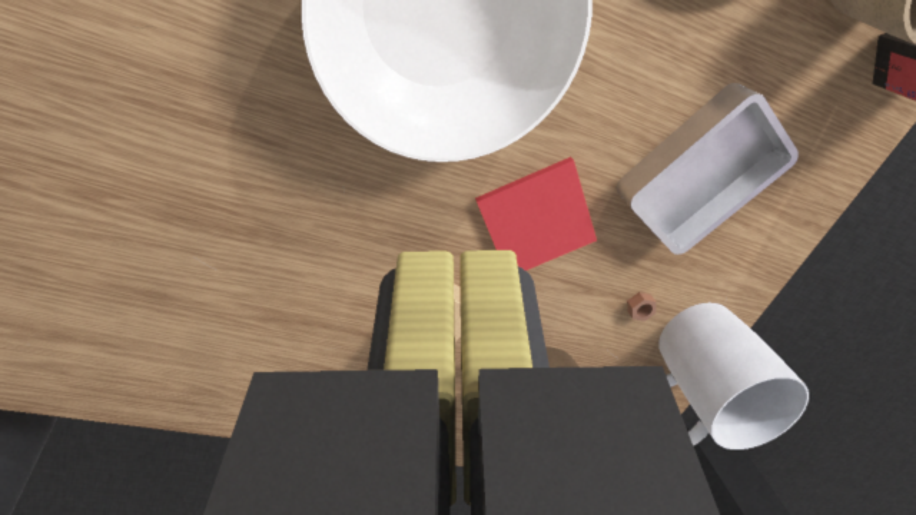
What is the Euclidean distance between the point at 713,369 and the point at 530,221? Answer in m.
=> 0.17 metres
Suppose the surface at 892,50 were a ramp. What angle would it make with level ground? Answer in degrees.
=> 90°
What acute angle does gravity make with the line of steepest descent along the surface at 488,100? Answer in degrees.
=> 53°
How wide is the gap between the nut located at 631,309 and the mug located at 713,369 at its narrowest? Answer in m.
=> 0.03 metres
